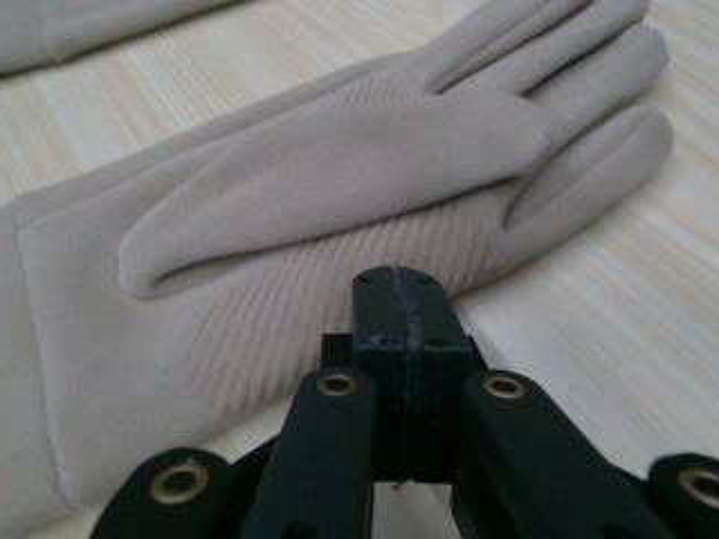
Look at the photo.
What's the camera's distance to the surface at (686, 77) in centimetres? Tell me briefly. 14.9 cm.
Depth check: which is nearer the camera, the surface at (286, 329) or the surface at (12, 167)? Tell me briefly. Should be the surface at (286, 329).
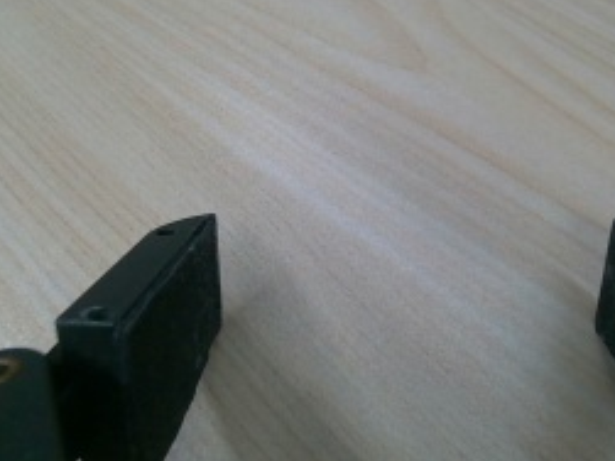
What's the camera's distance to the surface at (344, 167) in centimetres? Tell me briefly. 12.4 cm.
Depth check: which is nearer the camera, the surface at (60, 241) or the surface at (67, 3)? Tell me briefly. Should be the surface at (60, 241).
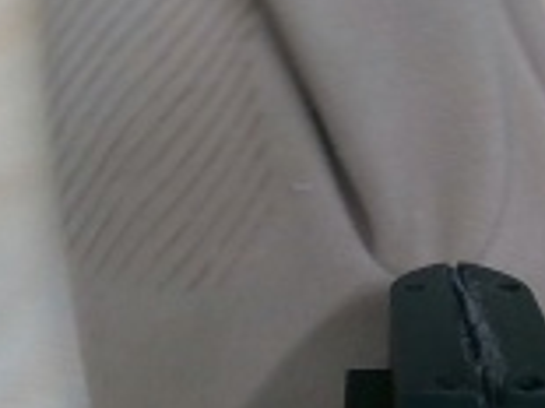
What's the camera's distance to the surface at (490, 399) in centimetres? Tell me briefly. 7.4 cm.
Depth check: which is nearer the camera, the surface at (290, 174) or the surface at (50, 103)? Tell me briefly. Should be the surface at (290, 174).
